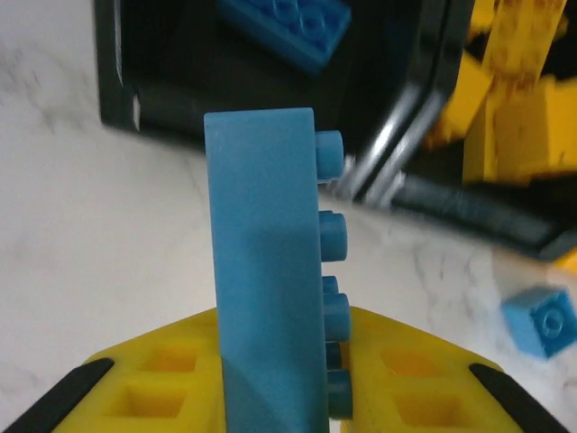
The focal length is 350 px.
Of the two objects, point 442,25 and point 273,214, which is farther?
point 442,25

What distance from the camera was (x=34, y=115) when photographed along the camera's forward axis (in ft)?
0.570

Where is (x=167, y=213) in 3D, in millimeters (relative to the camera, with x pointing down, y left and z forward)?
(-1, 62, 183)

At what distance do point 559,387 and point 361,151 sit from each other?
0.209m

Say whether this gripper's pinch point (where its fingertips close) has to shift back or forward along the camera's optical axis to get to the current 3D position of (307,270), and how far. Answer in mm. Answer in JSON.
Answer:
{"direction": "back", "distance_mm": 31}

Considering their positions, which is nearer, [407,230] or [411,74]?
[411,74]

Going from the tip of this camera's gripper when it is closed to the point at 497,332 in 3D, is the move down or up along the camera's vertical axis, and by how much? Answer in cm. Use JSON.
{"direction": "down", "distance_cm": 4.3}

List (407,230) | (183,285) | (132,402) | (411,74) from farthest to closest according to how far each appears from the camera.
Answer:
1. (407,230)
2. (183,285)
3. (411,74)
4. (132,402)

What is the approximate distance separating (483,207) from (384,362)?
131 mm

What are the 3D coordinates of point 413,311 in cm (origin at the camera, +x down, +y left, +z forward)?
(5.7, -7.4, 20.7)

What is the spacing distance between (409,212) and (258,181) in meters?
0.130

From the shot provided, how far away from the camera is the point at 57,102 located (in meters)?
0.176

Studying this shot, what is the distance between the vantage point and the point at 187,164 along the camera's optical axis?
0.613ft

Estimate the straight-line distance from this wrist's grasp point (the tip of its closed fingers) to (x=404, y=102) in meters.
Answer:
0.093

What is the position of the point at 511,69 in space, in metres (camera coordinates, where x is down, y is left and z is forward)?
(-0.084, -0.128, 0.200)

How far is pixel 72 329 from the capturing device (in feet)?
0.556

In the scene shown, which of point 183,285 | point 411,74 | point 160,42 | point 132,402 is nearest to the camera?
point 132,402

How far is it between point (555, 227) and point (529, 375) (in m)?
0.104

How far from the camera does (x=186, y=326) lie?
0.078 metres

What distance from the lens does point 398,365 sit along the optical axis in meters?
0.070

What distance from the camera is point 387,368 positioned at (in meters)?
0.064

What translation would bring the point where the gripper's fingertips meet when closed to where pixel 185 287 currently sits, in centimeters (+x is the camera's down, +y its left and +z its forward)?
(0.8, 5.4, 8.7)

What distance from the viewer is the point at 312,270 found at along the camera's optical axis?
0.211ft

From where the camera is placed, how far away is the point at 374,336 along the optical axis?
74mm

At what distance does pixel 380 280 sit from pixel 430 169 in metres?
0.074

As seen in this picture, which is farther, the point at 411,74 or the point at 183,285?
the point at 183,285

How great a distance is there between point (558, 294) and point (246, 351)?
214 mm
